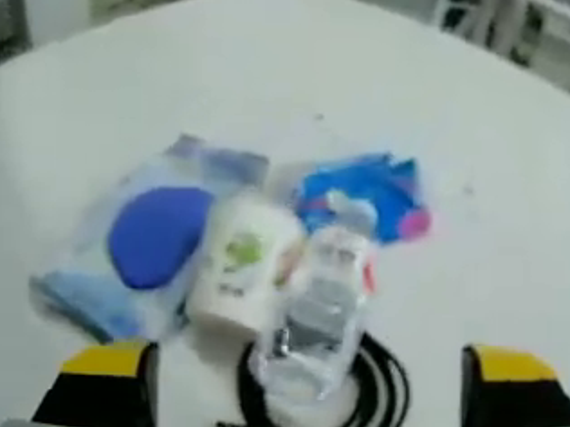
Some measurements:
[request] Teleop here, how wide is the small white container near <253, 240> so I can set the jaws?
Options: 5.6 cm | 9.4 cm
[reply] 5.6 cm
